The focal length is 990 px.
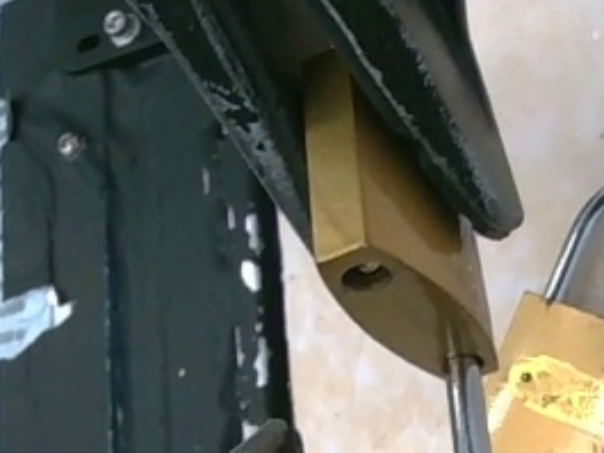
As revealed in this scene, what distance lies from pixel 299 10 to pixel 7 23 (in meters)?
0.36

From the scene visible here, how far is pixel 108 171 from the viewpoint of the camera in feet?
1.31

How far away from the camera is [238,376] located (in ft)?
1.14

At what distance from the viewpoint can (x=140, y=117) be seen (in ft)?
1.31

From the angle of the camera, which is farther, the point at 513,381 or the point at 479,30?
the point at 479,30

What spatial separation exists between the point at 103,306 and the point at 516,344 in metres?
0.17

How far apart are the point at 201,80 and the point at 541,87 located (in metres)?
0.22

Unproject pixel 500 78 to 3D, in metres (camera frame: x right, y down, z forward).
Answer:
(0.067, -0.049, 0.328)

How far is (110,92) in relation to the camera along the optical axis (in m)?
0.41

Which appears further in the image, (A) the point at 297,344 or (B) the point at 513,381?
(A) the point at 297,344

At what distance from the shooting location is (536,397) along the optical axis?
10.81 inches

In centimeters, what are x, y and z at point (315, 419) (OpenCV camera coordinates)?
(0.5, 6.4, 32.9)

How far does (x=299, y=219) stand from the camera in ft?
0.41

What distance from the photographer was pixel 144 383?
14.35 inches

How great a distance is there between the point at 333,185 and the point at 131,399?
269 mm

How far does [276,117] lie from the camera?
0.389 ft

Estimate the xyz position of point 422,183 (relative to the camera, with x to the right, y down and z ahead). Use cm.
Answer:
(1.5, -0.5, 12.1)

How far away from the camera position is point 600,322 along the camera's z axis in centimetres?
27.0

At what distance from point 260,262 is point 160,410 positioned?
0.06m

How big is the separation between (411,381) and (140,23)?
18.2 cm
